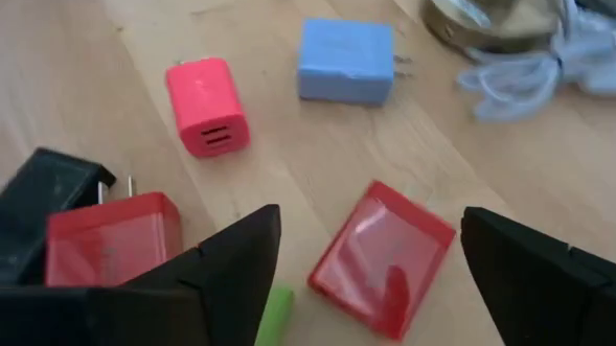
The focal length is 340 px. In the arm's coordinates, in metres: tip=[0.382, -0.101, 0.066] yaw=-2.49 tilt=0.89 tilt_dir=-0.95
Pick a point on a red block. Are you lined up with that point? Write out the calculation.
Red block: pixel (372, 274)
Going straight down, the gripper lands at: (357, 249)
Offset right in the picture ≈ 0.006 m
Offset up in the picture ≈ -0.009 m
Picture right, in the arm's axes = (cos(yaw), sin(yaw)) = (cos(-2.49), sin(-2.49)) = (-0.795, -0.606)
Picture up, in the arm's axes = (-sin(yaw), cos(yaw)) = (0.606, -0.795)
Move = offset right * picture right + offset up * picture up = 0.006 * (-0.795, -0.606) + (-0.009) * (0.606, -0.795) = (-0.010, 0.004) m
Target = tip + move = (0.382, -0.101) + (-0.010, 0.004) = (0.372, -0.097) m
Distance to move = sqrt((-0.010)^2 + 0.004^2) = 0.011 m
Lined up (within 0.02 m)? 0.011 < 0.02, so yes
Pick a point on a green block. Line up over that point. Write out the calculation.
Green block: pixel (279, 299)
Going straight down, the gripper lands at: (357, 249)
Offset right in the picture ≈ -0.031 m
Offset up in the picture ≈ -0.019 m
Picture right, in the arm's axes = (cos(yaw), sin(yaw)) = (cos(-2.49), sin(-2.49)) = (-0.795, -0.606)
Picture up, in the arm's axes = (-sin(yaw), cos(yaw)) = (0.606, -0.795)
Move = offset right * picture right + offset up * picture up = -0.031 * (-0.795, -0.606) + (-0.019) * (0.606, -0.795) = (0.013, 0.034) m
Target = tip + move = (0.382, -0.101) + (0.013, 0.034) = (0.395, -0.067) m
Distance to move = sqrt(0.013^2 + 0.034^2) = 0.036 m
Lined up before moving (within 0.02 m)? 0.036 >= 0.02, so no
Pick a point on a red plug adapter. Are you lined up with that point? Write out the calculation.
Red plug adapter: pixel (212, 127)
Going straight down, the gripper lands at: (357, 249)
Offset right in the picture ≈ -0.069 m
Offset up in the picture ≈ 0.056 m
Picture right, in the arm's axes = (cos(yaw), sin(yaw)) = (cos(-2.49), sin(-2.49)) = (-0.795, -0.606)
Picture up, in the arm's axes = (-sin(yaw), cos(yaw)) = (0.606, -0.795)
Move = offset right * picture right + offset up * picture up = -0.069 * (-0.795, -0.606) + 0.056 * (0.606, -0.795) = (0.089, -0.003) m
Target = tip + move = (0.382, -0.101) + (0.089, -0.003) = (0.471, -0.104) m
Distance to move = sqrt(0.089^2 + (-0.003)^2) = 0.089 m
Lined up (within 0.02 m)? 0.089 >= 0.02, so no
